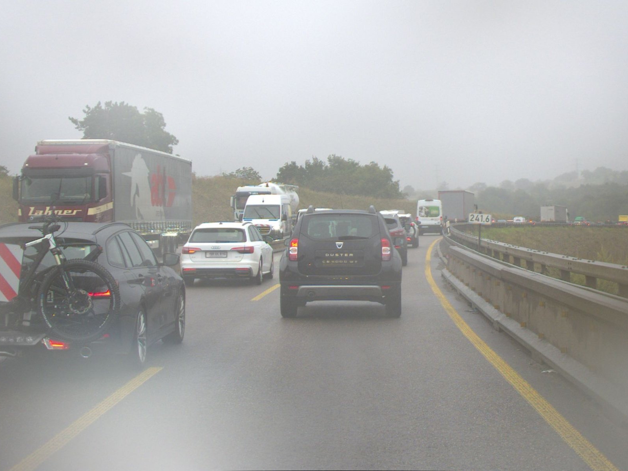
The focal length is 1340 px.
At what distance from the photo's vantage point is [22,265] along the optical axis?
36.2 feet

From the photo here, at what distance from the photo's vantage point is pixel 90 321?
1134cm

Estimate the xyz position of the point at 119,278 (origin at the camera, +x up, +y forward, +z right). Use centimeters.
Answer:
(-36, 1126, -163)

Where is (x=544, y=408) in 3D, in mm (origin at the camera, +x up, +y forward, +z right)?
(-1336, 10419, 1786)

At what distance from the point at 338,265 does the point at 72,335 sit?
8.10 metres

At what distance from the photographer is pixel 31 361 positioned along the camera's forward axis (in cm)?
1107

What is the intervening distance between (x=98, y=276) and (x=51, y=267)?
0.39 m

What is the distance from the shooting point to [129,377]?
36.9 feet

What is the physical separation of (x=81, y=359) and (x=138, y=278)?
81cm

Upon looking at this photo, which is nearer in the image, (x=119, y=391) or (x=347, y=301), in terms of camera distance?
(x=119, y=391)

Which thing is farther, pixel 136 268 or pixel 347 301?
pixel 347 301

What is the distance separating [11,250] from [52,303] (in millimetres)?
668

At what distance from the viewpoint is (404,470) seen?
7.91 m

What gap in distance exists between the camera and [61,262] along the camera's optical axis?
11.1m

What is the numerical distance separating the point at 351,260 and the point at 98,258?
26.5ft

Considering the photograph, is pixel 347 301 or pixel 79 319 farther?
pixel 347 301

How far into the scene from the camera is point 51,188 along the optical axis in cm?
1112

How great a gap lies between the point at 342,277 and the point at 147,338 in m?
7.82

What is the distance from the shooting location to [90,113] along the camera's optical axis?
1115 cm

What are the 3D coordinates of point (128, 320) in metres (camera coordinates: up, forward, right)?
(-0.72, 11.40, -1.56)

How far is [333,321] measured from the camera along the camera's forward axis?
19.1 metres
